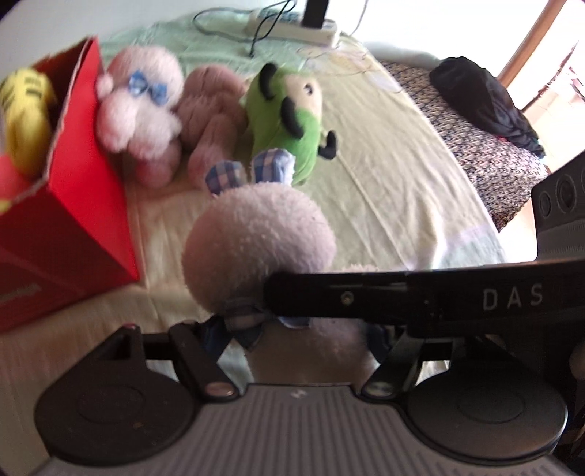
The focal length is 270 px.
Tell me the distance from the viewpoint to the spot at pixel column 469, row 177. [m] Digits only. 0.508
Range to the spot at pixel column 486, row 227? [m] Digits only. 0.283
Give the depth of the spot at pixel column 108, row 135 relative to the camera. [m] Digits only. 0.144
